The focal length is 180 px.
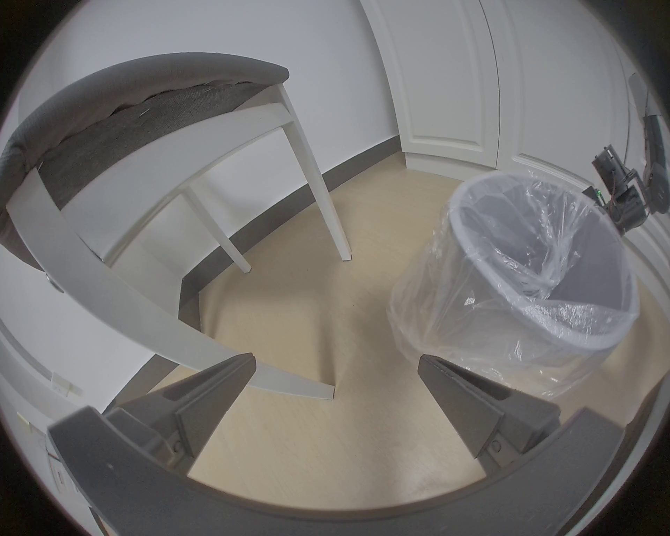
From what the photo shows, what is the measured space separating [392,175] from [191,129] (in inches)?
32.55

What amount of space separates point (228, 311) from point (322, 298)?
0.323 m

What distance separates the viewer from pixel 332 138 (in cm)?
68.2

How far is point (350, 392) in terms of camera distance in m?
0.282

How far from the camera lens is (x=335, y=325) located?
1.246 feet

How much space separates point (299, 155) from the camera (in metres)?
0.291

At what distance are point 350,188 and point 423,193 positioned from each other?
32.8cm

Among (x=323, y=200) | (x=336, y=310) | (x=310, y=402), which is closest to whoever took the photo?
(x=310, y=402)

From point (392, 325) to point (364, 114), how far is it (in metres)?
0.922

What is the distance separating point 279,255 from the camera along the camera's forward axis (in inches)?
24.04

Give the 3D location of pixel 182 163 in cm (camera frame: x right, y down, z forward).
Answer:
(-9.8, -6.8, 8.3)

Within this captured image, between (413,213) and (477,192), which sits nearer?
(477,192)

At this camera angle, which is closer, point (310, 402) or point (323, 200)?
point (310, 402)

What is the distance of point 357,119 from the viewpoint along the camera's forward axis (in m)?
0.692

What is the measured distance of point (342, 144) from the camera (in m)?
0.725

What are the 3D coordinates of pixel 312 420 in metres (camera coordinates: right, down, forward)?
(-0.041, 0.275, 0.266)

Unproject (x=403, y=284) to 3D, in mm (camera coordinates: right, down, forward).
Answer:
(153, 35, 385)

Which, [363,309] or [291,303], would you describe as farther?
[291,303]

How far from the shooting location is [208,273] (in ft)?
2.105

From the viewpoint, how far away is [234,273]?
0.639 metres

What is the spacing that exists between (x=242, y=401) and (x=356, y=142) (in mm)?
1052

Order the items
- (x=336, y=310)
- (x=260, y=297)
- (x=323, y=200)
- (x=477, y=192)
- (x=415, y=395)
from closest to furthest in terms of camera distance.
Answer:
(x=477, y=192)
(x=415, y=395)
(x=323, y=200)
(x=336, y=310)
(x=260, y=297)

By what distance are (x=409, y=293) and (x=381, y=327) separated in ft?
0.312
